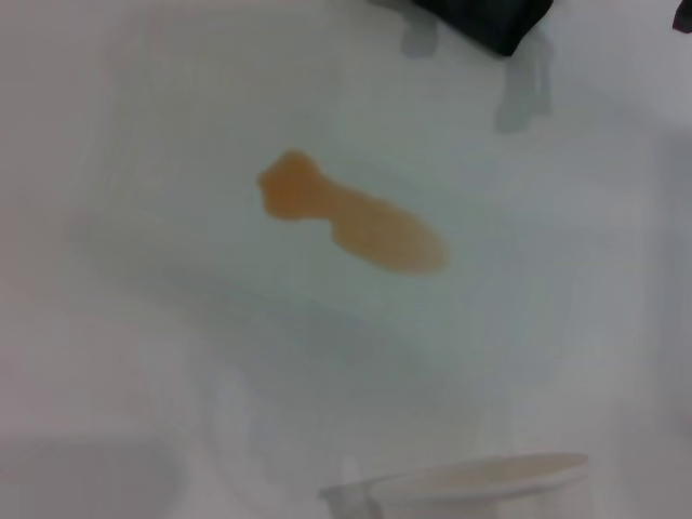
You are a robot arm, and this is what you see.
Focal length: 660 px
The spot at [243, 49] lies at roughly 12.2 inches from the camera.
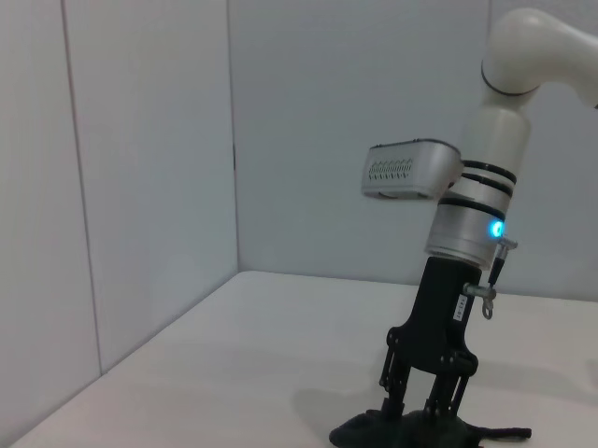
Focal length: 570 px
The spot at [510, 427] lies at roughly 21.7 inches from the camera.
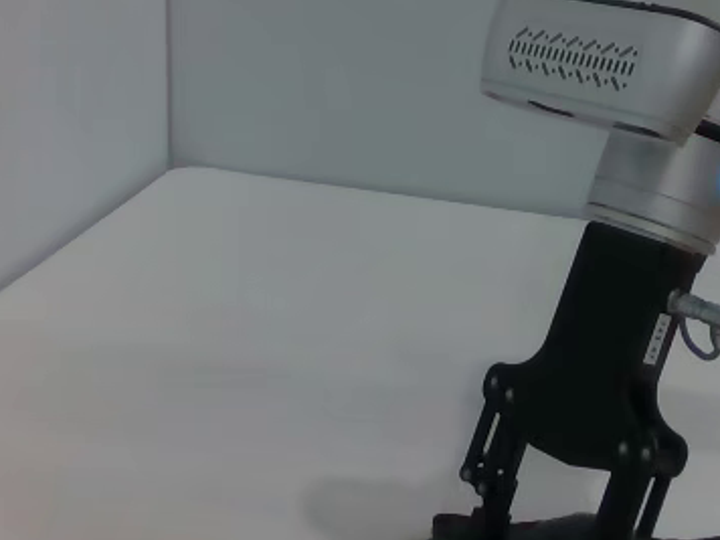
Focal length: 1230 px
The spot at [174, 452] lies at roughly 24.5 inches from the camera.
